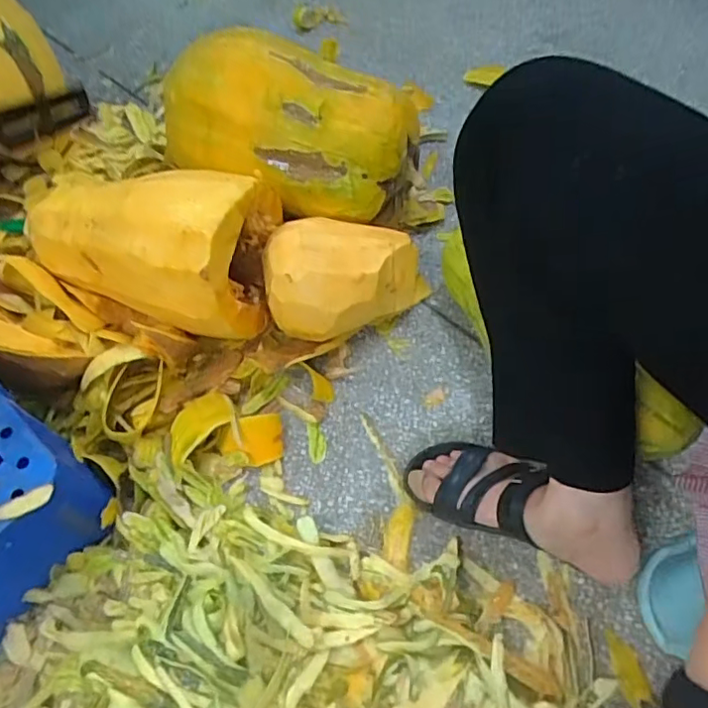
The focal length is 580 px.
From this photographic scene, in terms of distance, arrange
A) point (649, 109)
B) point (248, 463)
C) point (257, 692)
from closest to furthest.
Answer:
point (649, 109) < point (257, 692) < point (248, 463)

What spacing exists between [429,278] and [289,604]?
0.425 metres

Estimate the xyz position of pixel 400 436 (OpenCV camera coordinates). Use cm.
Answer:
(5.3, 9.5, 66.6)

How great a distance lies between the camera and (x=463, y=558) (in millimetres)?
595

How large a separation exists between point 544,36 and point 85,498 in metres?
0.843

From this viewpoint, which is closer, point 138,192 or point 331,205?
point 138,192

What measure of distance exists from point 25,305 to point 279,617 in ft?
1.489

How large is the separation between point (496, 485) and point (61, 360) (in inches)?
18.77

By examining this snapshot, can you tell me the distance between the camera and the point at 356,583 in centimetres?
57.9

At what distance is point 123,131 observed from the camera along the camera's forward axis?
0.864 metres

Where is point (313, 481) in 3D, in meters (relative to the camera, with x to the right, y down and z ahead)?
(-0.045, 0.142, 0.649)

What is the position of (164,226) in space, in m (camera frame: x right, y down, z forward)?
(-0.188, -0.126, 0.575)

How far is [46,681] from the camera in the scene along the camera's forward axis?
1.767 ft

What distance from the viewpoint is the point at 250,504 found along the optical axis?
0.633 meters

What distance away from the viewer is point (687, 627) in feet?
1.717

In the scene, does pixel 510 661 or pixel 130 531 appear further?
pixel 130 531

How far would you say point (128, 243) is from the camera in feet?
1.940

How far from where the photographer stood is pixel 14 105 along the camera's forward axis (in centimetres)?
75.5

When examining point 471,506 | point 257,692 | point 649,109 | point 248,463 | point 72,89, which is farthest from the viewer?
point 72,89

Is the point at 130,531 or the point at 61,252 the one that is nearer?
the point at 130,531

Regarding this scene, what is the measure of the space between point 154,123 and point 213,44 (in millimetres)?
255

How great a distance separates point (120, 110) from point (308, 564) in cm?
72.0

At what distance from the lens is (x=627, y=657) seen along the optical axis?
1.780 ft
